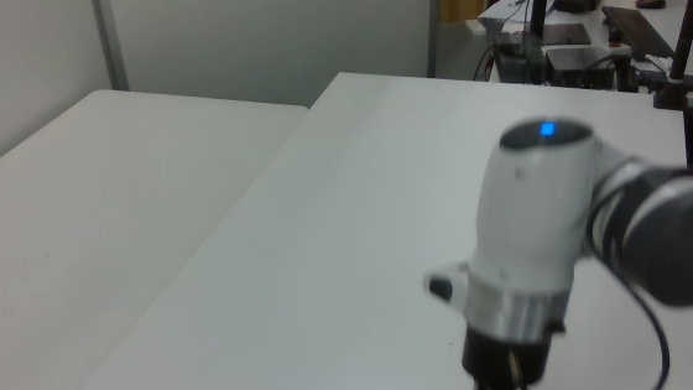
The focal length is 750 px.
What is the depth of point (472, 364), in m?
0.680
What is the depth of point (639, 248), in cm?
58.0
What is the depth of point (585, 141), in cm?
58.1
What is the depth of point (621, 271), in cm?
61.7
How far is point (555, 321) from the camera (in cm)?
63.9
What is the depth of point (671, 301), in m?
0.584
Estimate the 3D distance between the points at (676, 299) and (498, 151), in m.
0.177
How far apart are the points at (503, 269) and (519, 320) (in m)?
0.046
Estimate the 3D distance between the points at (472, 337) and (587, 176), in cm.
17.3
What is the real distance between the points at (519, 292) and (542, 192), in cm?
8.7
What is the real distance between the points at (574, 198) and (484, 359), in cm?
16.3
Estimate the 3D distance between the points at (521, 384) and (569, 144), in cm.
21.5
